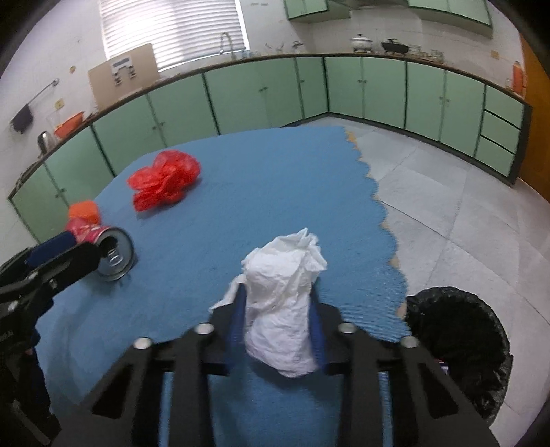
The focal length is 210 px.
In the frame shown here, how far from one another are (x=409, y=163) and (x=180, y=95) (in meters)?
1.65

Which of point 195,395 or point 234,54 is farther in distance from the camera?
point 234,54

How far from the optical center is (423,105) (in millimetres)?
1203

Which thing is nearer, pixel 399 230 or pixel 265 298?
pixel 265 298

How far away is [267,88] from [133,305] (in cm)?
189.0

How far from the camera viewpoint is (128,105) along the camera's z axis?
3.048 feet

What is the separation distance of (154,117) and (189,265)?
1460mm

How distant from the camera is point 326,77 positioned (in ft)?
5.83

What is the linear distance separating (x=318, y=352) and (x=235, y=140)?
1.278 ft

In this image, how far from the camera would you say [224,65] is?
1179 mm

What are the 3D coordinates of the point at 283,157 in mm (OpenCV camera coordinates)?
(10, -105, 275)

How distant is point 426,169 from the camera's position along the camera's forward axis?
1098mm

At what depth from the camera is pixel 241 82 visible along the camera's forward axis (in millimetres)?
1339

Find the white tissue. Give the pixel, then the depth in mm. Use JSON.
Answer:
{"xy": [285, 302], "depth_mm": 96}

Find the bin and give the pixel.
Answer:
[481,347]

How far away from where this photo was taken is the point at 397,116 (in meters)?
1.48

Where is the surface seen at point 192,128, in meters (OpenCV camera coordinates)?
(-0.618, -0.782, 1.329)

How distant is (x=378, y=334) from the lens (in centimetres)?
10.1
